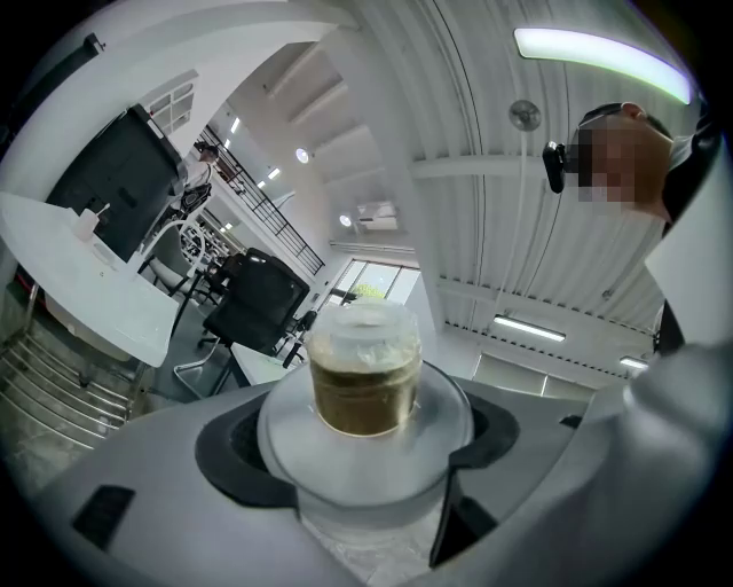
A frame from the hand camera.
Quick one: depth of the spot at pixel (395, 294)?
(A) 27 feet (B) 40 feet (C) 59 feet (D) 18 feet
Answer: (D)
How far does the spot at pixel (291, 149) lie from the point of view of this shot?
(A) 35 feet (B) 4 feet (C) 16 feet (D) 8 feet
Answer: (C)
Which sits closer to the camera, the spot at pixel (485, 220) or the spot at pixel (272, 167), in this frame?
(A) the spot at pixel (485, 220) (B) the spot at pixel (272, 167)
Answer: (A)
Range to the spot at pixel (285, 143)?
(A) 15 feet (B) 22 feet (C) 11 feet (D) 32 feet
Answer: (A)
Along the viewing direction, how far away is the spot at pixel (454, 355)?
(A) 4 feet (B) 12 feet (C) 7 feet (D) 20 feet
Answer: (B)
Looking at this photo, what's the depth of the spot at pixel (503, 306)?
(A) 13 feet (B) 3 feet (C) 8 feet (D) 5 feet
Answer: (C)
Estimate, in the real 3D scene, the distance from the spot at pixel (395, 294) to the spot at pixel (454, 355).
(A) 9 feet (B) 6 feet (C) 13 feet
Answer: (A)
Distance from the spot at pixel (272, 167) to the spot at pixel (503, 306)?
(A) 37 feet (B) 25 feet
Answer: (B)
